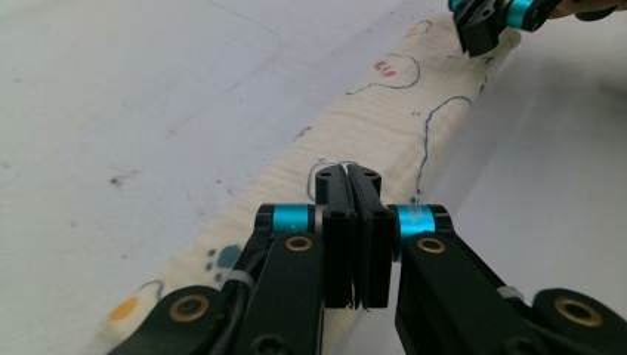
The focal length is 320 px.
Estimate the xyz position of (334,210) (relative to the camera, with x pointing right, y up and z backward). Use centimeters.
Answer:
(0.5, -0.9, -8.3)

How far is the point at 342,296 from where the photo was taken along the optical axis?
0.08m

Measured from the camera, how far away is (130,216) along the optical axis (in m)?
0.15

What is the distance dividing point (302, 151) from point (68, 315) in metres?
0.12

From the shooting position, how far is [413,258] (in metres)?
0.07

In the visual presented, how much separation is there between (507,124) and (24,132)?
298mm

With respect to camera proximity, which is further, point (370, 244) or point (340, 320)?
point (340, 320)

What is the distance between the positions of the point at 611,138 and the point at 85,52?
372mm

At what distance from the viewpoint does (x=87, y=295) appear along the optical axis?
13.2 cm

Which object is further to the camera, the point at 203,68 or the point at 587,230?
the point at 203,68

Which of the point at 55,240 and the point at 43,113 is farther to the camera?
the point at 43,113

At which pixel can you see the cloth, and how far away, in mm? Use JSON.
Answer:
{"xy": [385, 111], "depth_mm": 184}

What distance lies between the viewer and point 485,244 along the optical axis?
6.42 inches

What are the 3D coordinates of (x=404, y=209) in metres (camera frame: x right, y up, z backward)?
(0.024, -0.009, -0.086)

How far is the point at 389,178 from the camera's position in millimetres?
153

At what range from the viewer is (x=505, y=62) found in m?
0.26

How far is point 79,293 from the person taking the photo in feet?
0.43

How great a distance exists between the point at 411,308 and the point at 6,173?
0.663ft
